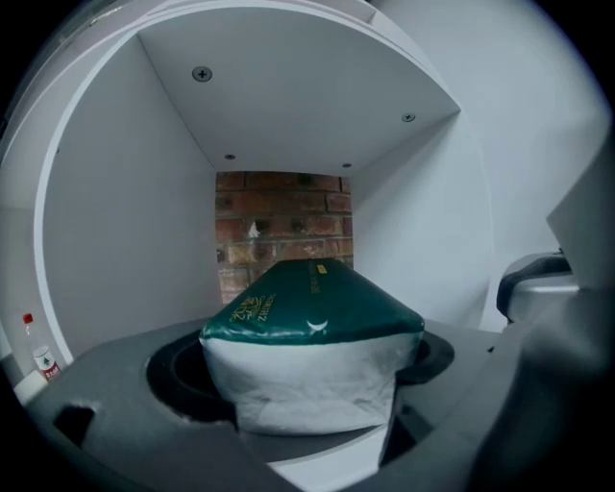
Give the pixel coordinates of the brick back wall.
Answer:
(283, 216)
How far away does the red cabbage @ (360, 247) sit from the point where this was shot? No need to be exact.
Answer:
not found
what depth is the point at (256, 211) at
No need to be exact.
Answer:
31 cm
